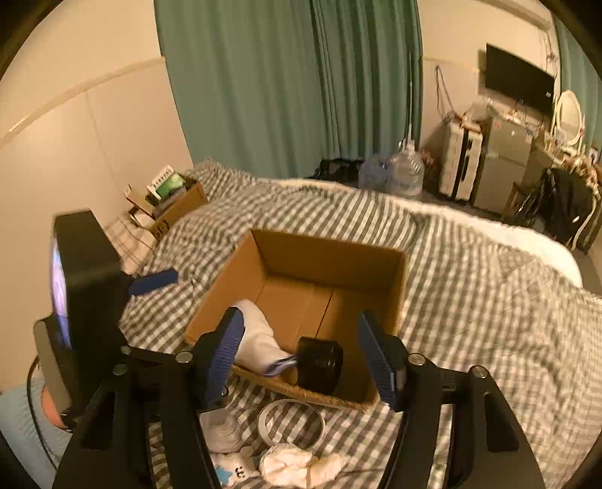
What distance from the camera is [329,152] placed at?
2023 millimetres

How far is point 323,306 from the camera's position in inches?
13.40

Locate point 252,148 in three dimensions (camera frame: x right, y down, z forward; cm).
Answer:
(-27.4, -61.1, 121.6)

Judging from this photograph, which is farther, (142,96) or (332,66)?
(332,66)

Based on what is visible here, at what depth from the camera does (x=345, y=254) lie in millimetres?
294

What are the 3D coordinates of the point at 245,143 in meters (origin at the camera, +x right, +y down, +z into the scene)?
(-0.303, -0.615, 1.159)

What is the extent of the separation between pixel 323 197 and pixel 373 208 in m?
0.102

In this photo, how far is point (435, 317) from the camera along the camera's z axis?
0.273 meters

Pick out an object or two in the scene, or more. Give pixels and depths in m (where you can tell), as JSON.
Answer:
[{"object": "black cylinder", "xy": [320, 365]}, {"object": "checked bedspread", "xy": [470, 301], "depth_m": 0.256}]

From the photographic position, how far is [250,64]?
3.143ft

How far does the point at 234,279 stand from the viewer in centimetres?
31.0

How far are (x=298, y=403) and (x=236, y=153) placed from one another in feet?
3.878

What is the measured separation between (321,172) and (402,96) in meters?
1.029

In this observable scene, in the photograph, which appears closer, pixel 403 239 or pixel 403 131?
pixel 403 239

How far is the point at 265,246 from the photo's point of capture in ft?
1.100

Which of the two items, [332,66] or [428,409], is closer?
[428,409]

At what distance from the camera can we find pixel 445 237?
359 millimetres

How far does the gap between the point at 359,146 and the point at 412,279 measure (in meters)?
1.904
